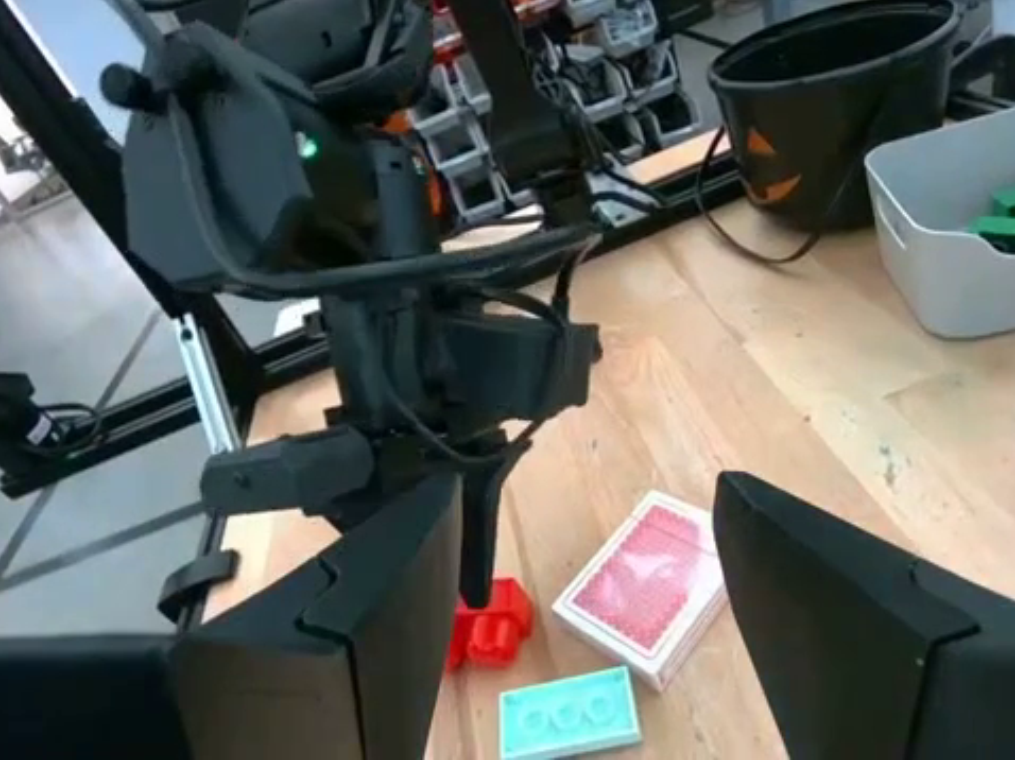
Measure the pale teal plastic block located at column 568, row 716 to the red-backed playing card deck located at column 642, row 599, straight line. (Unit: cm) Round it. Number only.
6

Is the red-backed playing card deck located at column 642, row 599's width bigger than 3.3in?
nope

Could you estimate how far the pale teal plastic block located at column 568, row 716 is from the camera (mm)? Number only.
313

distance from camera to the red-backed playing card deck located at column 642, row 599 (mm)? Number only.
338

